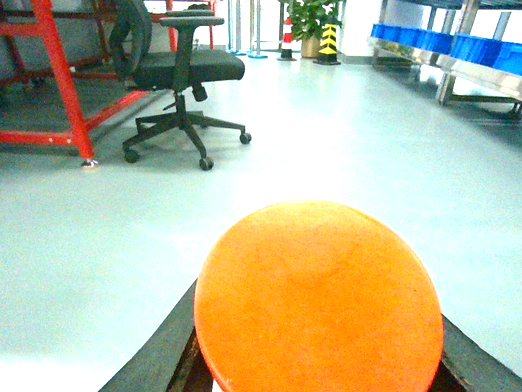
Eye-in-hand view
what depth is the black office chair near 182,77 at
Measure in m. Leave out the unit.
1.310
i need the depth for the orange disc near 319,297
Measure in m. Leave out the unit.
0.062
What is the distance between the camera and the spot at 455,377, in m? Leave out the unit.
0.062
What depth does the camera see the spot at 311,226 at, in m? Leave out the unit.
0.068
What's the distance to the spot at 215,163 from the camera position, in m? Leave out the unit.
1.533
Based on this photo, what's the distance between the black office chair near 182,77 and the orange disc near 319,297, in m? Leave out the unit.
1.395
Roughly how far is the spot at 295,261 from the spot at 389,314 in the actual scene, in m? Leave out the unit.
0.020
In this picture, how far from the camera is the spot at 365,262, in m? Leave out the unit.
0.065
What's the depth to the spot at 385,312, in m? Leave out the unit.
0.062
